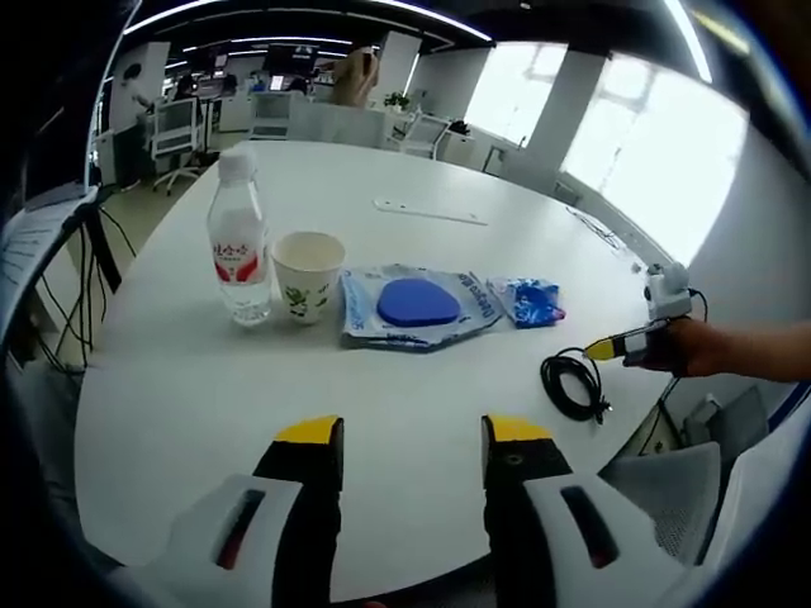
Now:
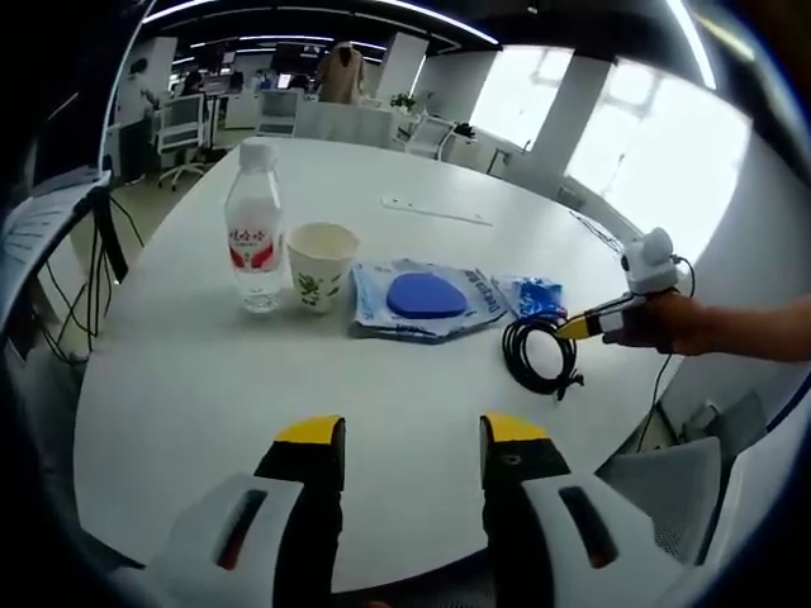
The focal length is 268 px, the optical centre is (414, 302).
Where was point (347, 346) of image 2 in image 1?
[338, 357]
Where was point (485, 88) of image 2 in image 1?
[480, 85]
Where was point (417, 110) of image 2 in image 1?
[411, 109]
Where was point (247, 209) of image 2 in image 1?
[229, 223]
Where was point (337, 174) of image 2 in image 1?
[329, 177]
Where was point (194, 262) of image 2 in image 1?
[184, 274]
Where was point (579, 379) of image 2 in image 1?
moved
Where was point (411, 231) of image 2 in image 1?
[403, 234]
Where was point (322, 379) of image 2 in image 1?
[312, 392]
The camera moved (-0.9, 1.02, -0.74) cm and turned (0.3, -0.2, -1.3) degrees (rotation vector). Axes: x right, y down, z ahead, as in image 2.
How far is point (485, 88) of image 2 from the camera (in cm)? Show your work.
In image 1: (480, 85)
Lens distortion: too large to triangulate
Estimated depth: about 340.5 cm
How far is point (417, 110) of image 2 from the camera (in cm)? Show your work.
In image 1: (411, 109)
Lens distortion: too large to triangulate
Estimated depth: about 304.6 cm
